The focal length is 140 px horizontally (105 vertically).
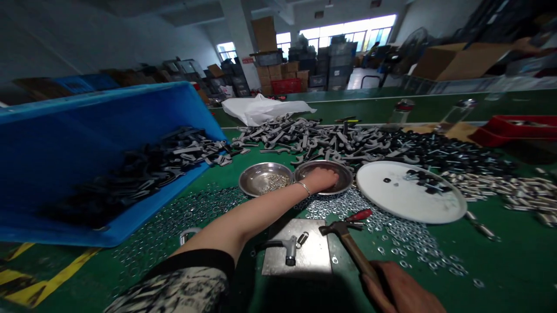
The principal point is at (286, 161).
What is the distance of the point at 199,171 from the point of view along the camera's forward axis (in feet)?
1.989

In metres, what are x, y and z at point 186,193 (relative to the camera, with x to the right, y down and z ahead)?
(-0.380, 0.163, 0.515)

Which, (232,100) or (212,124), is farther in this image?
(232,100)

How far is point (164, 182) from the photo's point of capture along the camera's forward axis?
1.764ft

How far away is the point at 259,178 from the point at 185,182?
320 millimetres

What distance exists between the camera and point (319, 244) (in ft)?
1.068

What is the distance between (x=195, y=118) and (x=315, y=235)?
744mm

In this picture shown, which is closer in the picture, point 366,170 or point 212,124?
point 366,170

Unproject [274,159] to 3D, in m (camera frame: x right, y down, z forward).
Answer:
(-0.057, -0.014, 0.641)

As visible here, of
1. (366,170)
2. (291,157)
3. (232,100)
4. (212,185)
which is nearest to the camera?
(366,170)

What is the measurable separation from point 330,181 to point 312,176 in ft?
0.173

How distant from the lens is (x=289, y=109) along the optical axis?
95.2cm

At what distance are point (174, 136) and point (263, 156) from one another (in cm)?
40.9

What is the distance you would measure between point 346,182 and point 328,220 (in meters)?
0.162

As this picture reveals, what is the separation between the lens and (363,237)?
0.340 m

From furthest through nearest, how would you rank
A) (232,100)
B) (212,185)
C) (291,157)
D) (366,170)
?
(232,100)
(291,157)
(212,185)
(366,170)

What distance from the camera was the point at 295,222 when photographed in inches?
14.72

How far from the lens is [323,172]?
42.4 cm

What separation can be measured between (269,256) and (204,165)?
21.55 inches

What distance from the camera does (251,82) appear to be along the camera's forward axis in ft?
12.874

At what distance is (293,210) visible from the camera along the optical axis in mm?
416

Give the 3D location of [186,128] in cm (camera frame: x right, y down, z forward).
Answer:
(-47.7, -21.3, 64.2)
